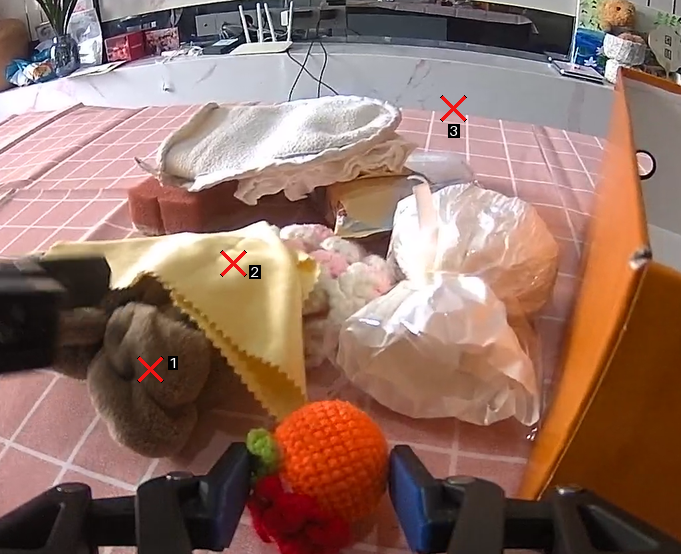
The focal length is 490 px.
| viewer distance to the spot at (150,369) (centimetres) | 15.8 |
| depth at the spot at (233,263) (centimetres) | 19.2 |
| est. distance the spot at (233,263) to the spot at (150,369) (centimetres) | 5.4 |
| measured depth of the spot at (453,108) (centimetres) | 143.6 |
